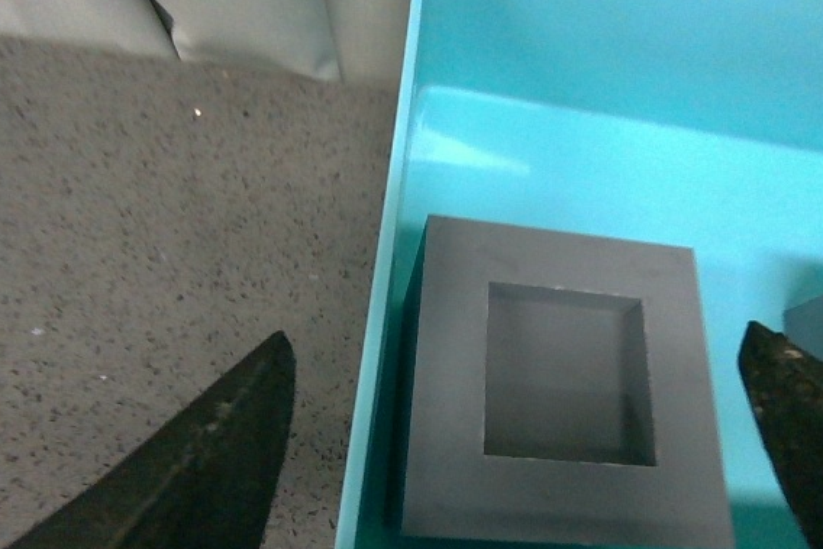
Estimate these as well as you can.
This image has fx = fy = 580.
The square-recess cube @ [564, 423] is roughly 88 mm across.
Measured from the camera, the square-recess cube @ [564, 423] is 165 mm away.
